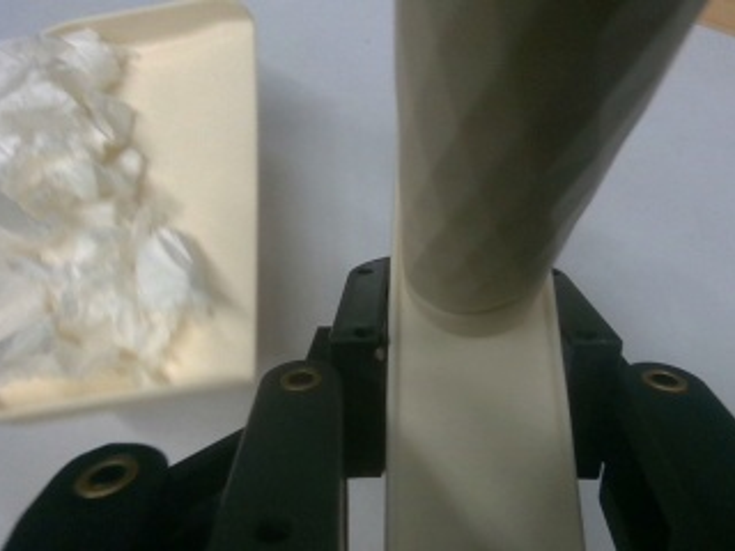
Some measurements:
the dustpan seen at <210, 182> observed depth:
19.1 centimetres.
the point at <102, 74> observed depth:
21.4 centimetres.
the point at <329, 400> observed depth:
6.9 centimetres.
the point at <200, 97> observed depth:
21.1 centimetres.
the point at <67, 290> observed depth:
16.8 centimetres.
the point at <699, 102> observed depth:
25.6 centimetres.
